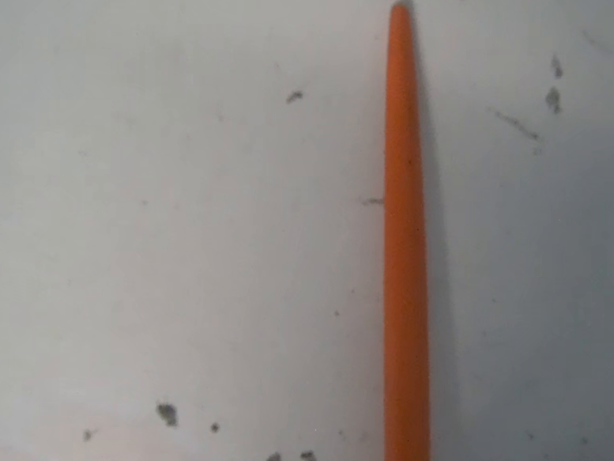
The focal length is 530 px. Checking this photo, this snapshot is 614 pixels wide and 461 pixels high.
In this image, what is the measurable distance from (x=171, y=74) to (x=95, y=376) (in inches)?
1.97

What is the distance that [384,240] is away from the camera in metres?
0.091

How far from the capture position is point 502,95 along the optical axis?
0.299 ft

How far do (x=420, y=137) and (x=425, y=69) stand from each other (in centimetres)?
1.1

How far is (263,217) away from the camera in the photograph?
0.095 metres

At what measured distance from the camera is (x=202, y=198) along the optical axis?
0.314 feet

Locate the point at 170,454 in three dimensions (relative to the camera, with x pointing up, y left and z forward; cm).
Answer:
(-3.7, 2.3, 9.8)

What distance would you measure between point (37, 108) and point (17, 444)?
0.053m

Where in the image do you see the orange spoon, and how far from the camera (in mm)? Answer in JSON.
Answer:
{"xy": [402, 263], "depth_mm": 88}

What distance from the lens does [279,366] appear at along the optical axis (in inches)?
3.77

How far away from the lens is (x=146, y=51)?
96mm

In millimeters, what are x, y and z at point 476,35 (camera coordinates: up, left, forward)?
(32, -30, 91)

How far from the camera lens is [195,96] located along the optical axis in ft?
0.313

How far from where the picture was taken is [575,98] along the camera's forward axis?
90 mm
